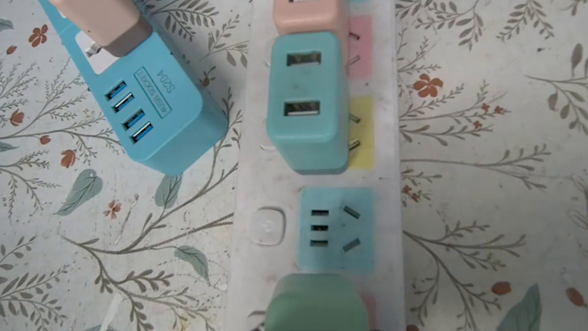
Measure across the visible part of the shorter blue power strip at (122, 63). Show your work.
Real size ~ 4.9 cm
Edges: (90, 90), (159, 34)
Apparent size = sqrt((159 - 90)**2 + (90 - 34)**2) = 89 px
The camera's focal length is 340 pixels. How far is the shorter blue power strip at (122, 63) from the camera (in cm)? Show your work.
Distance from the camera = focal length * real size / apparent size = 340 * 4.9 / 89 = 18.7 cm
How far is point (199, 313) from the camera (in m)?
0.180
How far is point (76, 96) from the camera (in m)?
0.230
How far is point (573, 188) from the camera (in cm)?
16.4
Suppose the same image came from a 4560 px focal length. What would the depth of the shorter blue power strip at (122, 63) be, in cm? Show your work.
Distance from the camera = focal length * real size / apparent size = 4560 * 4.9 / 89 = 251.1 cm
